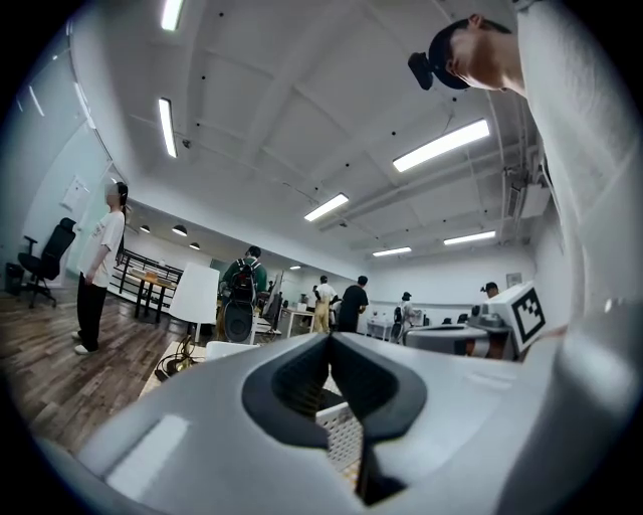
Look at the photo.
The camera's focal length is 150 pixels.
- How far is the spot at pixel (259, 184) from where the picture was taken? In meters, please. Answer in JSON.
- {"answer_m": 3.52}
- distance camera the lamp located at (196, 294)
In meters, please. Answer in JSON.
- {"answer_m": 0.36}
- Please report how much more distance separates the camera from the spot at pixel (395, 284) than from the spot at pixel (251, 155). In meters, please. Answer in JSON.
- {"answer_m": 2.45}
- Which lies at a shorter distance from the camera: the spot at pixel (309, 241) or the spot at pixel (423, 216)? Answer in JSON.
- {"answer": "spot at pixel (423, 216)"}
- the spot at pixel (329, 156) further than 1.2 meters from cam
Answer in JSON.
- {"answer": true}
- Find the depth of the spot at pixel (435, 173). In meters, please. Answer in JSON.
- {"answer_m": 2.18}
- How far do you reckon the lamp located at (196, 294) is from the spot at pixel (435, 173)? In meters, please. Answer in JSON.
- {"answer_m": 3.42}
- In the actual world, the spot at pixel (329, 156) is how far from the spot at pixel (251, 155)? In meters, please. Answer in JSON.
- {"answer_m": 1.65}
